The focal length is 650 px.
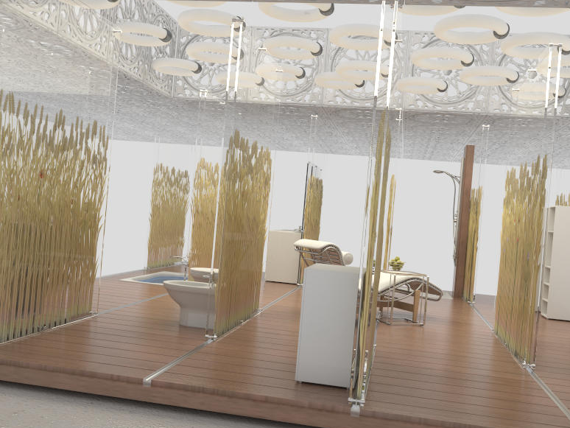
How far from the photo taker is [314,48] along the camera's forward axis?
7.62 m

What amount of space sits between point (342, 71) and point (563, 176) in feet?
12.4

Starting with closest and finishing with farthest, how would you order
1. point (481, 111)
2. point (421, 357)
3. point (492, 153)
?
point (421, 357), point (481, 111), point (492, 153)

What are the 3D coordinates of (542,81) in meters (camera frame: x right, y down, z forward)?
(2.12, -1.09, 5.42)

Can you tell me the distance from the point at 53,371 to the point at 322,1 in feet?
11.3

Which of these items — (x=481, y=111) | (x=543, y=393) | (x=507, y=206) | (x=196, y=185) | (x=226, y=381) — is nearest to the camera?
(x=226, y=381)

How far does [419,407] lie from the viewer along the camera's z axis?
383cm

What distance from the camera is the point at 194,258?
8.59 meters

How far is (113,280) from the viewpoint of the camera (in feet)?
28.4

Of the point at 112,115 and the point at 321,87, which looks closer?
the point at 112,115

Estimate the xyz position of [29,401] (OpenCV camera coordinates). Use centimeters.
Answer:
(-150, 110, 380)

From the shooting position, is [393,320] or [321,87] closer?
[393,320]

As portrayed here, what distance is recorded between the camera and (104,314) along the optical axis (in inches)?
235

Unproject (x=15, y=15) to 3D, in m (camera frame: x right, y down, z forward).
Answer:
(-1.80, -1.32, 4.31)

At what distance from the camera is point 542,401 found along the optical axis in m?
4.24

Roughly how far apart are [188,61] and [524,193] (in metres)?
5.21

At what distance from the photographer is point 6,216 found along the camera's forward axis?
173 inches

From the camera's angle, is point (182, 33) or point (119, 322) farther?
point (182, 33)

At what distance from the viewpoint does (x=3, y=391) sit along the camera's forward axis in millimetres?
3953

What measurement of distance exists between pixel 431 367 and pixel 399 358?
1.05 feet

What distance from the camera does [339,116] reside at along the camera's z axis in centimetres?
1105

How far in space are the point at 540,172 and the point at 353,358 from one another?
2493mm

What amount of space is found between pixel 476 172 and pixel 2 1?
289 inches
